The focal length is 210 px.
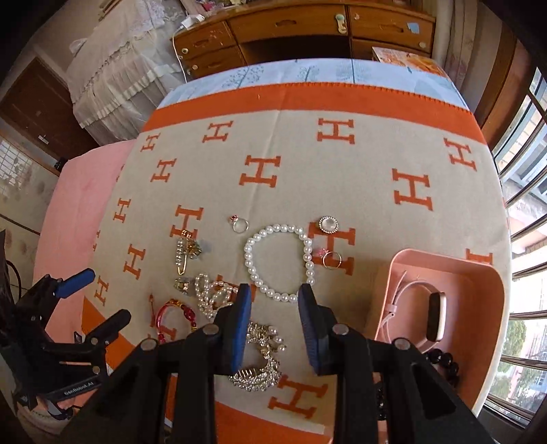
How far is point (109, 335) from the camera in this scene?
0.123m

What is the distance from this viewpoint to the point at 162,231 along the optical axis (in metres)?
0.254

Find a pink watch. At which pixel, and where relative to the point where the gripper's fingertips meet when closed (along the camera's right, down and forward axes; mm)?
(436, 314), offset (135, 30, -2)

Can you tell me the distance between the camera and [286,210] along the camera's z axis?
214 millimetres

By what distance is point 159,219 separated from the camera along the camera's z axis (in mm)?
262

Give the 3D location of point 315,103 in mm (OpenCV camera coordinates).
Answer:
(59, -189, 252)

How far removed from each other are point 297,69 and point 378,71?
0.150 meters

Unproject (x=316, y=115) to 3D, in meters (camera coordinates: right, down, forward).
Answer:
(0.056, -0.160, 0.244)

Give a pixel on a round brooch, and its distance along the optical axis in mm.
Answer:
(328, 225), 195 mm

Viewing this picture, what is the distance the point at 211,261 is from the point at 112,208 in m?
0.274

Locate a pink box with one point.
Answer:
(478, 304)

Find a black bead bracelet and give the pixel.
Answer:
(444,362)

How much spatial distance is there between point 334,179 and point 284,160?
64 millimetres

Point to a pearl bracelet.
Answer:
[309,263]

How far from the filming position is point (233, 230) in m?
0.224

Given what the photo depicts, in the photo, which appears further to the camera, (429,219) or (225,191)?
(225,191)

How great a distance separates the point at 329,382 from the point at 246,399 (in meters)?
0.086

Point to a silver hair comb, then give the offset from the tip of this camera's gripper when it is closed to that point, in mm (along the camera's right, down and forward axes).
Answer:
(261, 378), offset (-13, 98, 33)

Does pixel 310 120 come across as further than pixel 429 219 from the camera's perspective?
Yes

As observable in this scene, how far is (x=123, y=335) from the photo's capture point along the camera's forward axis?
0.743 feet

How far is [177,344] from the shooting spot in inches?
2.85

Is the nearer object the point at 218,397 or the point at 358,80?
the point at 218,397

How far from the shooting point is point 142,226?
27.0 centimetres
